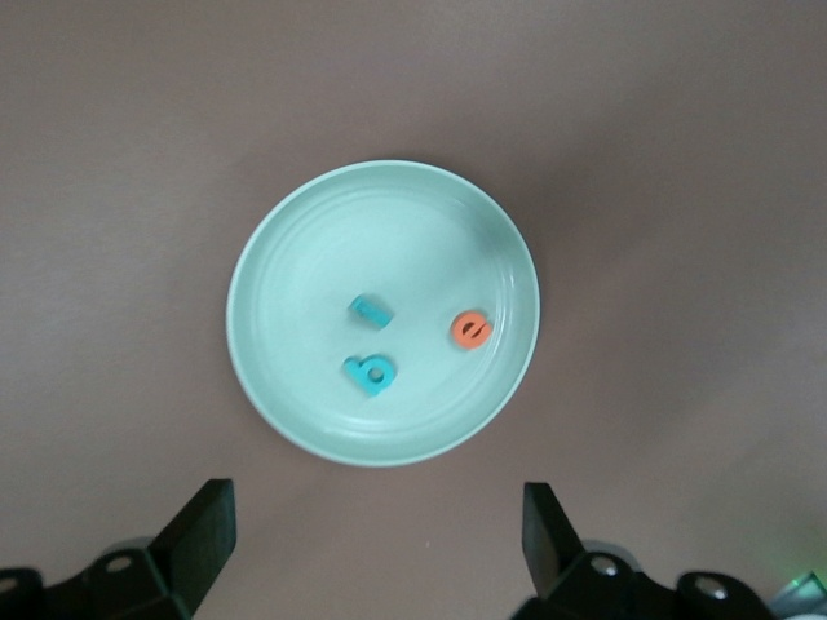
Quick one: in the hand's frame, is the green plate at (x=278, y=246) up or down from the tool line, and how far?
It's 3.3 in up.
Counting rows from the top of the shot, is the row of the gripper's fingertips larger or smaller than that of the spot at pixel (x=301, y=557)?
The row number is smaller for the gripper's fingertips.
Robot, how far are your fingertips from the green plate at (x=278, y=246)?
That's about 7.4 in.
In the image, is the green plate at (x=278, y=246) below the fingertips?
No.
